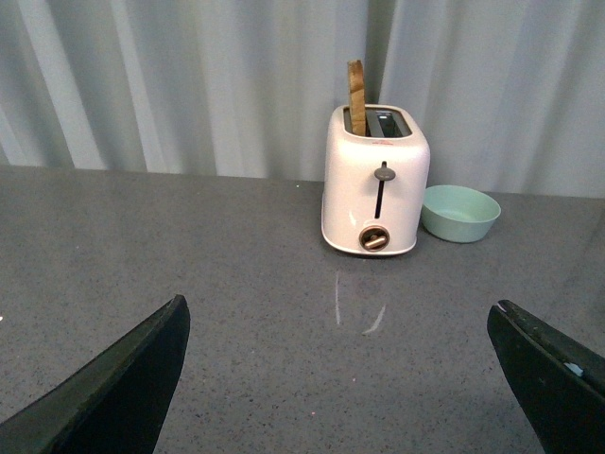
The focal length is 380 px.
Is the cream toaster at pixel <376, 172> found on the right side of the jaws from the camera's view?
Yes.
If the gripper moves 170 millimeters in the direction it points, is it still short of the cream toaster at pixel <376, 172>, or not?
Yes.
